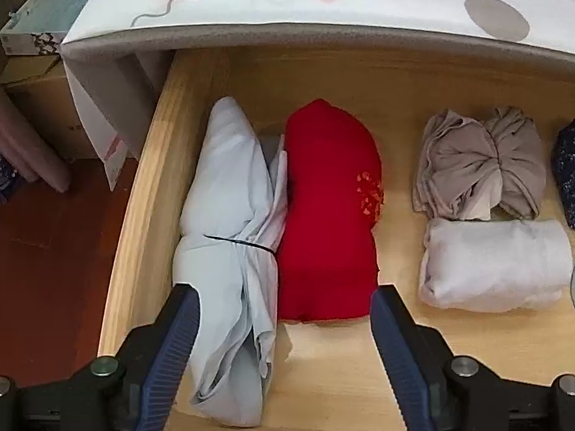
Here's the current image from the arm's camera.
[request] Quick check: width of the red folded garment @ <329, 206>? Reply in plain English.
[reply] The true width of the red folded garment @ <329, 206> is 5.3 centimeters.
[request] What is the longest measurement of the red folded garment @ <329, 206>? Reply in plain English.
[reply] In the real world, the longest dimension of the red folded garment @ <329, 206> is about 12.3 centimeters.
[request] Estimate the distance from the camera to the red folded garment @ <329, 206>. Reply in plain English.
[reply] The red folded garment @ <329, 206> lies at roughly 20.6 centimeters from the camera.
